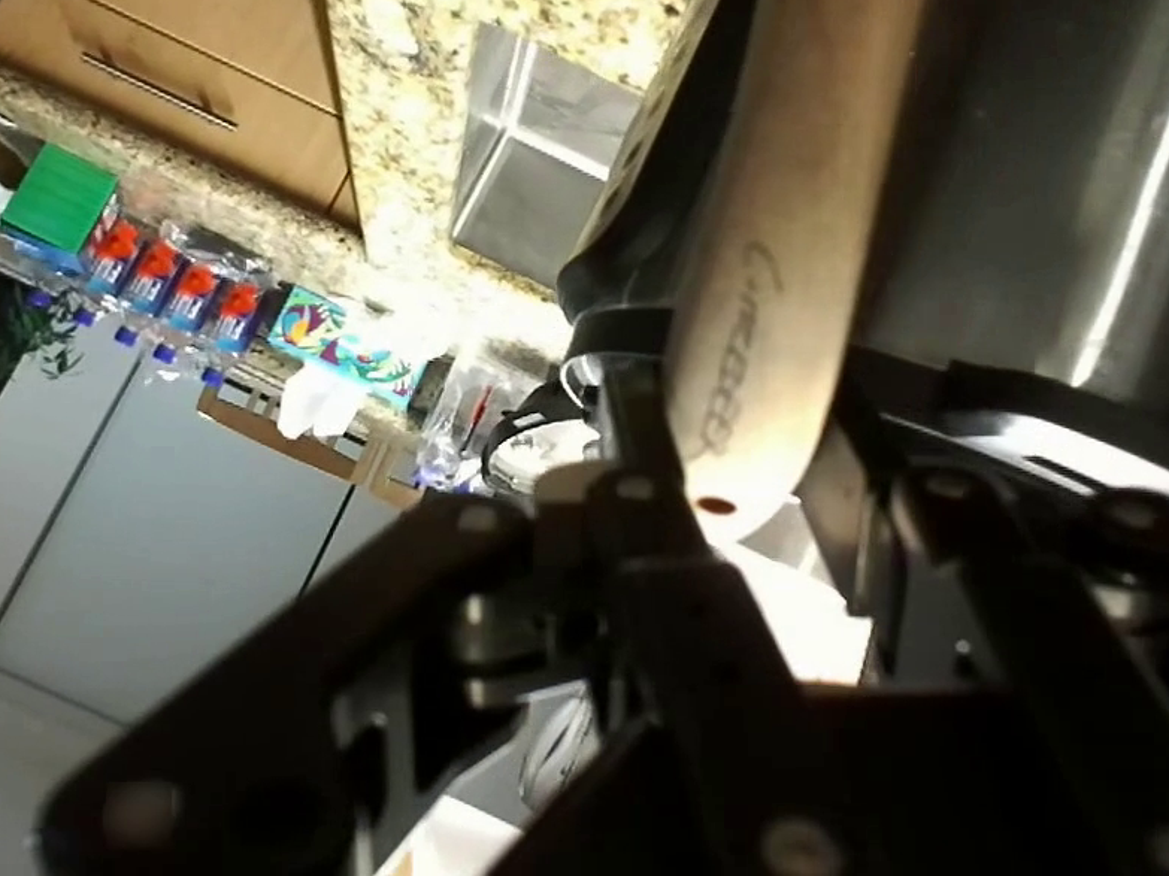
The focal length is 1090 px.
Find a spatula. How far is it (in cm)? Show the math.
Position in the image: (809, 146)
Endpoints: (722, 142), (882, 179)
Apparent size = sqrt((882 - 722)^2 + (179 - 142)^2) = 164 px
Real size: about 2.2 cm
Depth = focal length * real size / apparent size = 1090 * 2.2 / 164 = 14.6 cm
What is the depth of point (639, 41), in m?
0.534
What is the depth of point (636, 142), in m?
0.335
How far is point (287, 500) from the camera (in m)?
5.022
